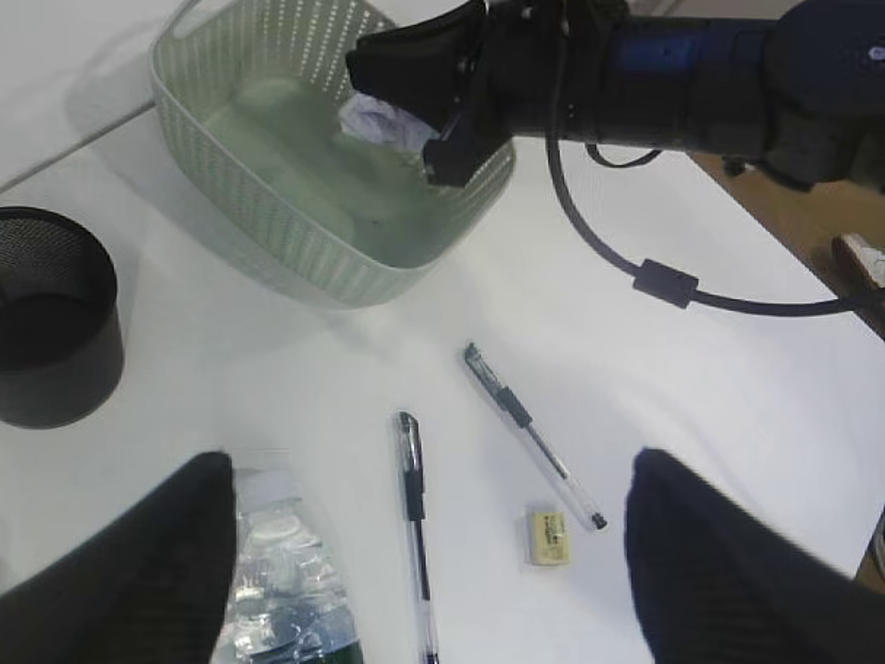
### What's the planar correction from the current tool axis to the eraser seen at 544,536?
Right 0.075 metres; down 0.224 metres

